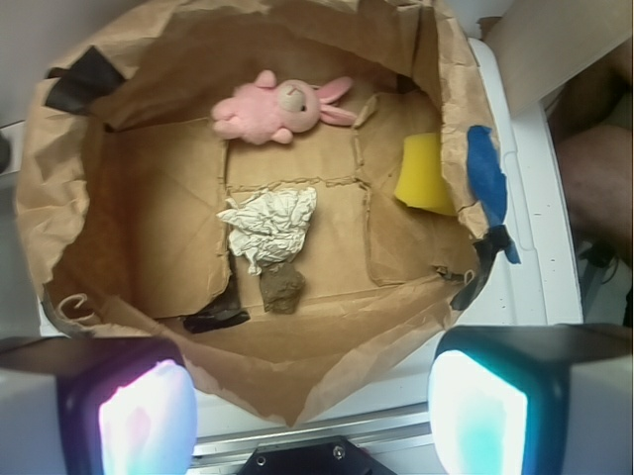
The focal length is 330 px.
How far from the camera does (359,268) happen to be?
257mm

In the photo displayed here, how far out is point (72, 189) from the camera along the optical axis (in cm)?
16.5

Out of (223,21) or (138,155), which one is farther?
(138,155)

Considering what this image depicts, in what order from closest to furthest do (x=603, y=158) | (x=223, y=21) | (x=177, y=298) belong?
(x=223, y=21), (x=177, y=298), (x=603, y=158)

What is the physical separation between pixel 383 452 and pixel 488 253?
20.0 cm

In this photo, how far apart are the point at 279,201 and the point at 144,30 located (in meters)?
0.122

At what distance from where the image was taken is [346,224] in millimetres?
260

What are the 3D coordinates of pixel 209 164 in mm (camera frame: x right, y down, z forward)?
(-74, -62, 260)

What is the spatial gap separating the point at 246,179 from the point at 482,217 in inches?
6.98

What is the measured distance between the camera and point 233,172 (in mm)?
262

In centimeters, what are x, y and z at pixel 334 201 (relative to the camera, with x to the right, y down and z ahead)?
(2.6, -3.3, 26.1)

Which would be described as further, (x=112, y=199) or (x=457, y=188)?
(x=112, y=199)

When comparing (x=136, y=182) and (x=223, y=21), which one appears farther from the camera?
(x=136, y=182)

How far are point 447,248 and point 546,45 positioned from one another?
165 mm

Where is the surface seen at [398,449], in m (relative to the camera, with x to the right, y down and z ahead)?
(0.077, 0.167, 0.253)

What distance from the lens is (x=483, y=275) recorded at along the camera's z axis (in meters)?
0.137

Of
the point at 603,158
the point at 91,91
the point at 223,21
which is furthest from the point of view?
the point at 603,158

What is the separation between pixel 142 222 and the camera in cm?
26.1

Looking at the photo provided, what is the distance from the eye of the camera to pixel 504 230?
0.456 feet

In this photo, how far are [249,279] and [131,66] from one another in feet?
0.524

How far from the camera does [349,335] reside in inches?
8.91

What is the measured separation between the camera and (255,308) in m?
0.256

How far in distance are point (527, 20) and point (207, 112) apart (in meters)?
0.260
